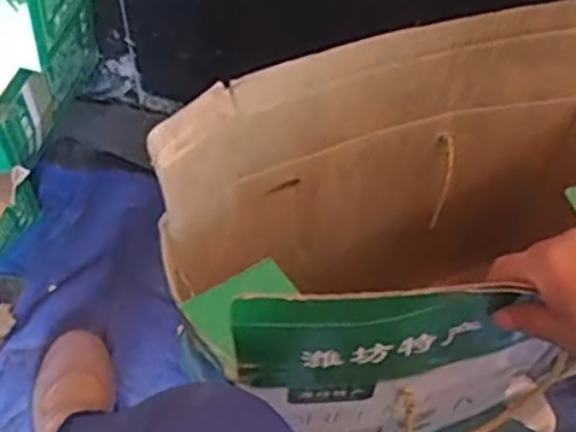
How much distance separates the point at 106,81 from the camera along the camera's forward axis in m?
1.007

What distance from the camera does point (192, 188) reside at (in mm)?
518

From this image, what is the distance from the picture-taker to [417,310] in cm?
42.4

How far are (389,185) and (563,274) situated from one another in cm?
25.3

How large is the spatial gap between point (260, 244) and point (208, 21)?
36.9 cm

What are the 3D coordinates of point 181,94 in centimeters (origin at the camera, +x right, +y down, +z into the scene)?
(-14.2, -16.0, 101.6)

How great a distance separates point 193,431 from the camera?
0.370m

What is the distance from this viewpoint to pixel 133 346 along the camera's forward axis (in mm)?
857

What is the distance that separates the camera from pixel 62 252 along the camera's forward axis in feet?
3.052

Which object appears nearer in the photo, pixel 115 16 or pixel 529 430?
pixel 529 430

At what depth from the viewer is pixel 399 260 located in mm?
720

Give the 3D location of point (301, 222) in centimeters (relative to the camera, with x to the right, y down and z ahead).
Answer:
(1.1, 0.6, 64.7)

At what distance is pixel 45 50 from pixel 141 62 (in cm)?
24.6

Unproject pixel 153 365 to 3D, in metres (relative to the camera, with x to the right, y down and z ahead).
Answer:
(-0.151, 0.168, 0.848)

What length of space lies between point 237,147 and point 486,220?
11.09 inches

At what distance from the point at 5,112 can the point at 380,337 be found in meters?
0.463

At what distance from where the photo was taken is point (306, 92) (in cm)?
51.4

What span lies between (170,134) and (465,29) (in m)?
0.214

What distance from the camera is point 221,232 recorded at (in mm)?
598
